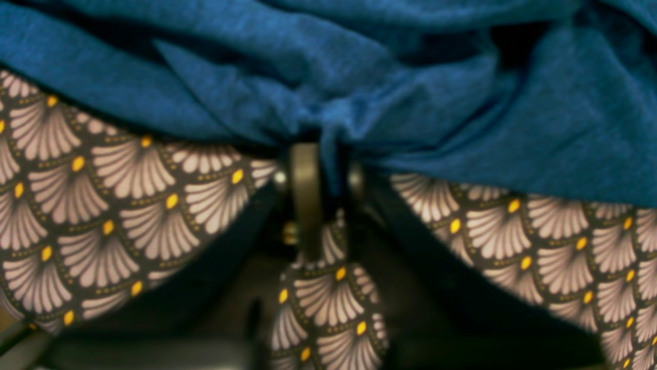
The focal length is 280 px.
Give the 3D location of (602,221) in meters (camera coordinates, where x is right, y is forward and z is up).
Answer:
(0.126, 0.127, -0.016)

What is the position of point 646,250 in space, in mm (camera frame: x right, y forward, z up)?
(154, 134, -31)

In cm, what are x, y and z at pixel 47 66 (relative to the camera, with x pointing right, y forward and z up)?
(-10.2, 10.0, 4.3)

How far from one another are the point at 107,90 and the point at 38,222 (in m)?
0.065

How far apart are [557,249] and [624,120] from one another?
0.059m

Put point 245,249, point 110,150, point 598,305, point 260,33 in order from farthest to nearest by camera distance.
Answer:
point 598,305
point 110,150
point 260,33
point 245,249

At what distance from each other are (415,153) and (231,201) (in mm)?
76

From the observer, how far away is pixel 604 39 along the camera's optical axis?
103mm

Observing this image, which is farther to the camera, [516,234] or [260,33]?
[516,234]

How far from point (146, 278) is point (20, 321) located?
56 mm

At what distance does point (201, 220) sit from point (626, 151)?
0.565ft

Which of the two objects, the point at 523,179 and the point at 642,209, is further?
the point at 642,209

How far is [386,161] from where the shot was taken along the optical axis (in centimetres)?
10.5

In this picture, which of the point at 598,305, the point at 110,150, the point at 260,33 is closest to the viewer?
the point at 260,33

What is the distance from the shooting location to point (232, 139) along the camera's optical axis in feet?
0.349

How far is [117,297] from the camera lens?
0.118 meters

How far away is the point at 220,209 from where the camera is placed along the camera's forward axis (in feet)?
0.385

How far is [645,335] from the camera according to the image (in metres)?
0.140

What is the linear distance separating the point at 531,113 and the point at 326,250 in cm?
9.5

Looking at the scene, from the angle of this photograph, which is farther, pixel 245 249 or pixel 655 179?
pixel 655 179

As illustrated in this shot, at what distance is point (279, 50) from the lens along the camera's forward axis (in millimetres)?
94

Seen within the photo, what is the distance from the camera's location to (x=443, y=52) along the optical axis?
0.332 feet

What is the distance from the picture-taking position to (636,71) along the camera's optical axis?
0.353 ft
